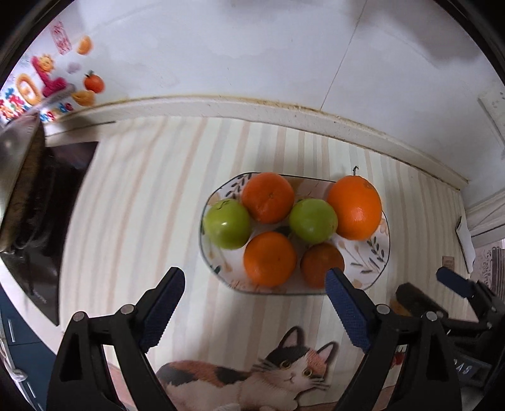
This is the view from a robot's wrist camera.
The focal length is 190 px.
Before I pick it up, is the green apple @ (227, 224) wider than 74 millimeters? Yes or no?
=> No
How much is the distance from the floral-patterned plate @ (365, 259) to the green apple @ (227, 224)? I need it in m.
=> Around 0.212 meters, point to point.
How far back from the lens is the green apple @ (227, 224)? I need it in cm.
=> Somewhere near 20.6 centimeters.
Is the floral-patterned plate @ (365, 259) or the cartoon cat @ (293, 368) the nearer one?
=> The cartoon cat, I think.
